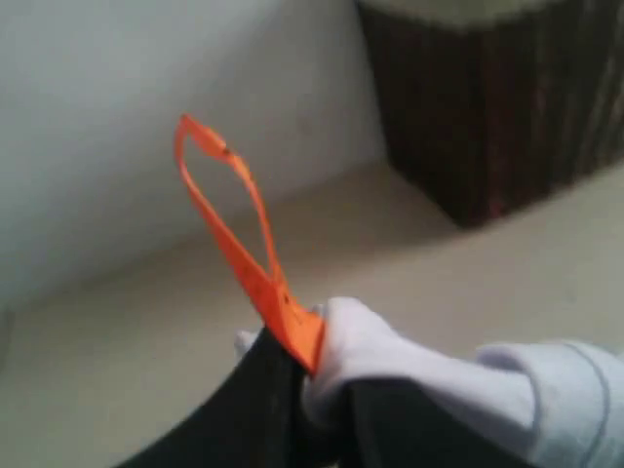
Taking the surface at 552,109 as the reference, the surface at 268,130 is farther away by 6.9 in.
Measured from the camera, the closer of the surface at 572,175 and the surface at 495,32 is the surface at 495,32.
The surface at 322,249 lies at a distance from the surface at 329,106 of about 8.5 in.
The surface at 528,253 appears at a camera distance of 22.1 in.
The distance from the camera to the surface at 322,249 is 25.7 in.
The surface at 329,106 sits 28.0 in from the camera.
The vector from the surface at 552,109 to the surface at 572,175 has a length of 5.1 in.
